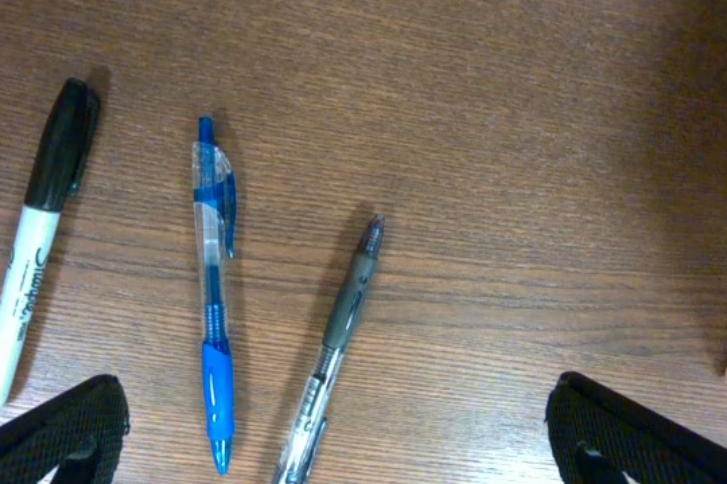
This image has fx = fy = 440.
on the wrist cam picture how far up or down is the blue pen at (213, 170) from where the fingers aim
Use cm.
Up 2.3 cm
on the wrist cam picture how far up or down is the black-capped white marker at (69, 129) from where the fingers aim
Use cm.
Up 3.9 cm
on the wrist cam picture how far up or down is the grey pen at (308, 424) from where the fingers aim
Use cm.
Down 7.3 cm
Which way is the grey pen at (308, 424) from the fingertips, left or right, and how far (cm)?
Left 1.4 cm
